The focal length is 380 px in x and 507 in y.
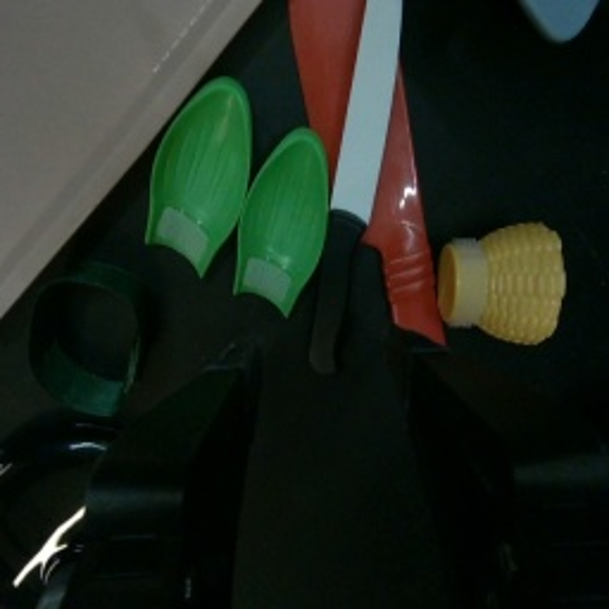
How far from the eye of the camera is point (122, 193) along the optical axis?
0.145 meters

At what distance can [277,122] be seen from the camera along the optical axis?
0.479 feet

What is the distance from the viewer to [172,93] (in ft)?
0.453

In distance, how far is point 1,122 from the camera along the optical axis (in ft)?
0.450
